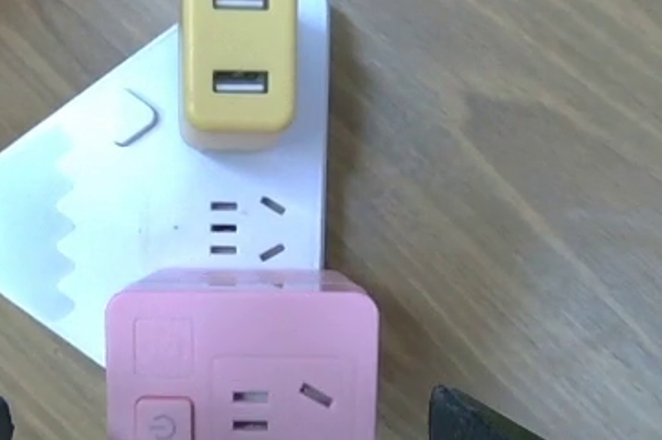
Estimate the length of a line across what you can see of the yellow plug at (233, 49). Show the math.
True span ≈ 2.5 cm
Opposite edges: (182, 49), (296, 49)
Apparent span = 296 - 182 = 114 px
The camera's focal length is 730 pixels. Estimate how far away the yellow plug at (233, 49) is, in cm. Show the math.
Depth = focal length × true span / apparent span = 730 × 2.5 / 114 = 16.0 cm
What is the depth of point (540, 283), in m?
0.22
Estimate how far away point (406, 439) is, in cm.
23.9
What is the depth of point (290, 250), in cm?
21.0
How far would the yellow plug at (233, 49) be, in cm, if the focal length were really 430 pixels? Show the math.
Depth = focal length × true span / apparent span = 430 × 2.5 / 114 = 9.4 cm
